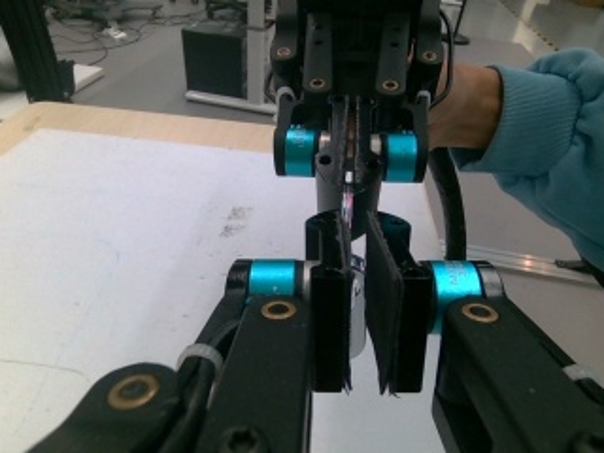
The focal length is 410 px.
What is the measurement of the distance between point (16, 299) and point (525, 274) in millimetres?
1175

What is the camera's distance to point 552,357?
0.203 feet

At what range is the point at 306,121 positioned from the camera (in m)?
0.147

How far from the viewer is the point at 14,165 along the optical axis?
471 millimetres

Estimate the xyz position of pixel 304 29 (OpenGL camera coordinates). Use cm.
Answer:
(0.1, 7.9, -16.4)

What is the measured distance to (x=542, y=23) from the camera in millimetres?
3102

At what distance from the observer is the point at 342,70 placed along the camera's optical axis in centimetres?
16.6

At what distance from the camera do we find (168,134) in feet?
1.931

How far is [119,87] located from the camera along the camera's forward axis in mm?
2156

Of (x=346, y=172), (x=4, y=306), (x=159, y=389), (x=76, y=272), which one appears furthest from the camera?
(x=76, y=272)

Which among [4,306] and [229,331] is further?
[4,306]

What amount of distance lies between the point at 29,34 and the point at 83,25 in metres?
2.105

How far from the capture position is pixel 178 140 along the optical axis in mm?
581

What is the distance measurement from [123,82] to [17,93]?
48.5cm

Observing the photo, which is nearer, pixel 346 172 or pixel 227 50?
pixel 346 172

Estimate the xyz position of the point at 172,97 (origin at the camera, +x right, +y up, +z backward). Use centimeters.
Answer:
(-66.5, 66.7, -212.6)

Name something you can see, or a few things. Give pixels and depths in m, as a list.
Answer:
- teal sleeve (595, 159): 0.246 m
- strip (344, 201): 0.112 m

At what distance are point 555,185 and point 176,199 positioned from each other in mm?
355
